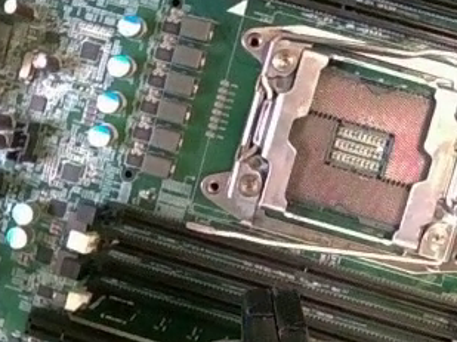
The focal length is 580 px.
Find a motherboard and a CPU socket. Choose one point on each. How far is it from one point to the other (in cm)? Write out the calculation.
Motherboard: at (263, 76), depth ≈ 21.0 cm
CPU socket: at (358, 156), depth ≈ 21.1 cm
Gap in the image plane ≈ 4.5 cm
Depth gap = 21.1 − 21.0 = 0.1 cm
Distance = √(gap in the image plane² + depth gap²) = √(4.5² + 0.1²) = 4.5 cm
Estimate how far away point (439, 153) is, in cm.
20.5
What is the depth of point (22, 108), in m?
0.221
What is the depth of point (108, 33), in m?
0.218
